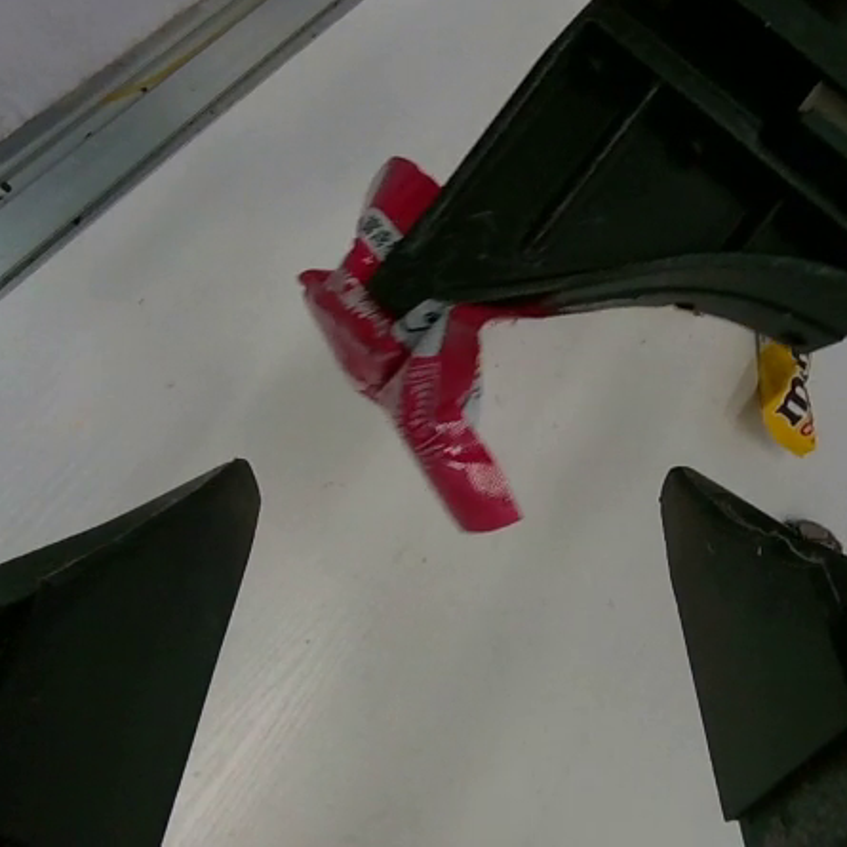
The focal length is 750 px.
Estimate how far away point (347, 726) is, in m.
0.36
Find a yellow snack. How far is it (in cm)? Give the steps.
Pixel: (785, 404)
Opposite edges: (760, 398), (808, 393)
Size in the image = √((808 − 760)² + (398 − 393)²) = 48 px
Actual size ≈ 3.6 cm
Depth = focal length × actual size ÷ size in the image = 750 × 3.6 ÷ 48 = 56.2 cm
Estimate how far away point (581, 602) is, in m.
0.45
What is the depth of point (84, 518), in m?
0.30
